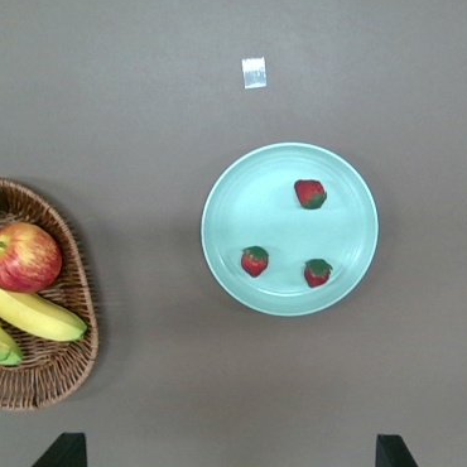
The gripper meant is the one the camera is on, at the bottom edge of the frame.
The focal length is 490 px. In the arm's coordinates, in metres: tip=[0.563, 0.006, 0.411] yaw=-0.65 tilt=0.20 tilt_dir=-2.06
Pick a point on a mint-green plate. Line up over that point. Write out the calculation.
Mint-green plate: at (253, 210)
Going straight down, the gripper lands at: (242, 212)
Offset right in the picture ≈ 0.012 m
Offset up in the picture ≈ 0.003 m
Picture right, in the arm's axes = (cos(yaw), sin(yaw)) = (cos(-0.65), sin(-0.65)) = (0.796, -0.605)
Picture up, in the arm's axes = (-sin(yaw), cos(yaw)) = (0.605, 0.796)
Move = offset right × picture right + offset up × picture up = 0.012 × (0.796, -0.605) + 0.003 × (0.605, 0.796) = (0.011, -0.005) m
New position = tip + move = (0.563, 0.006) + (0.011, -0.005) = (0.574, 0.001) m
Distance to move = √(0.011² + (-0.005)²) = 0.012 m
Lined up to begin with (within 0.02 m)? 0.012 < 0.02, so yes
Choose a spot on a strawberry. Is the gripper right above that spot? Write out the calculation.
Strawberry: at (312, 195)
Going straight down, the gripper lands at: (242, 212)
Offset right in the picture ≈ 0.075 m
Offset up in the picture ≈ 0.023 m
Picture right, in the arm's axes = (cos(yaw), sin(yaw)) = (cos(-0.65), sin(-0.65)) = (0.796, -0.605)
Picture up, in the arm's axes = (-sin(yaw), cos(yaw)) = (0.605, 0.796)
Move = offset right × picture right + offset up × picture up = 0.075 × (0.796, -0.605) + 0.023 × (0.605, 0.796) = (0.074, -0.027) m
New position = tip + move = (0.563, 0.006) + (0.074, -0.027) = (0.637, -0.021) m
Distance to move = √(0.074² + (-0.027)²) = 0.079 m
Lined up (within 0.02 m)? 0.079 ≥ 0.02, so no
